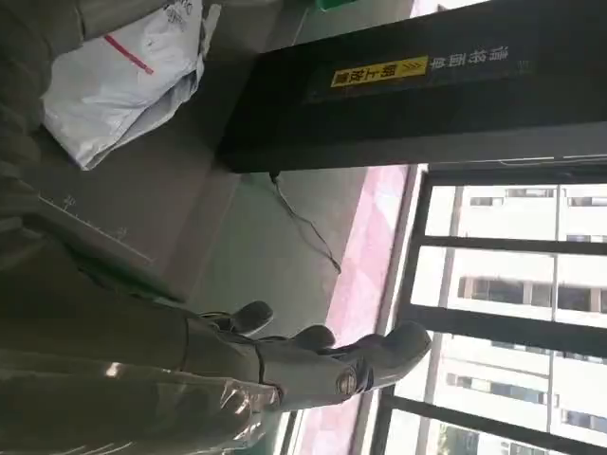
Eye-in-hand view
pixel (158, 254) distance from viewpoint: 0.36 m
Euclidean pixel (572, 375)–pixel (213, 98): 2.31 m
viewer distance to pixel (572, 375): 1.99 m
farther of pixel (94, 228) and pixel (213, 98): pixel (213, 98)
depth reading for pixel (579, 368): 1.99 m
